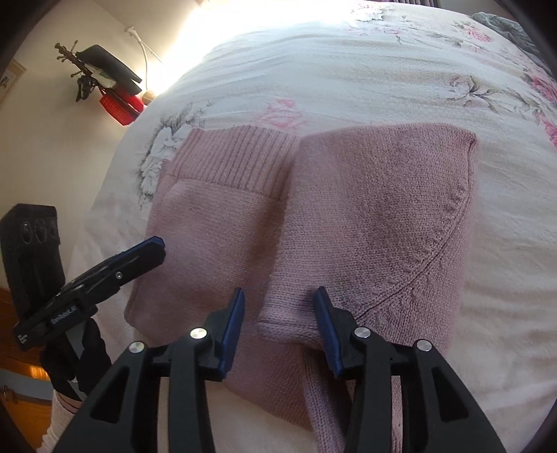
<question>what is distance of the folded-over sleeve panel at x=376, y=216 to the camera
I need it in millimetres. Return JSON.</question>
<answer>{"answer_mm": 115}</answer>
<question>Depth of the surface at x=367, y=259 from the viewer (millimetres)? Return JSON.</question>
<answer>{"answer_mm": 113}</answer>
<question>The surface at x=257, y=206 nearer to the lens than the surface at x=419, y=237? Return JSON.</question>
<answer>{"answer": false}</answer>
